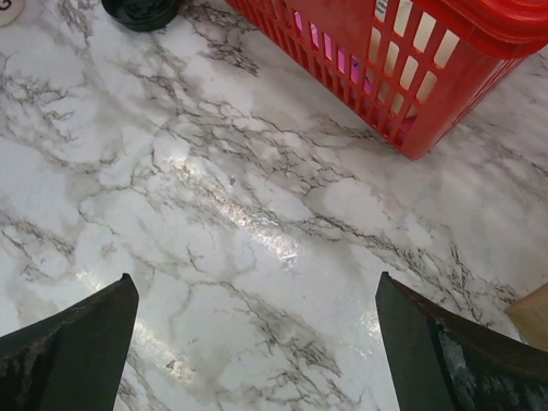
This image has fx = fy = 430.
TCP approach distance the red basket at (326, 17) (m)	0.23
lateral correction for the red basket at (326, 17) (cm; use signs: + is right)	5
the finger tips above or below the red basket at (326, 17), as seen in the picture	below
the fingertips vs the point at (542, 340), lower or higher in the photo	higher
